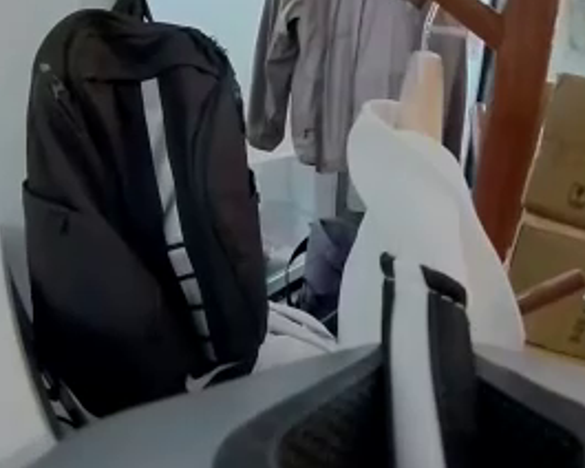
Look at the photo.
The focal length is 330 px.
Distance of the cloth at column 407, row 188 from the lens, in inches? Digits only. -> 4.6
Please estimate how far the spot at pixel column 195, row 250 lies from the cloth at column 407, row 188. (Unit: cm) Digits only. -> 38.8
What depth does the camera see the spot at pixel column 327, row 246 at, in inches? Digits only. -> 52.1
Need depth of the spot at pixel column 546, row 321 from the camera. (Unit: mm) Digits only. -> 487
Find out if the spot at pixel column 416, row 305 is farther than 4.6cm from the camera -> yes
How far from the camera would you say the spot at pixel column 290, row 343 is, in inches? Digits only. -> 34.3
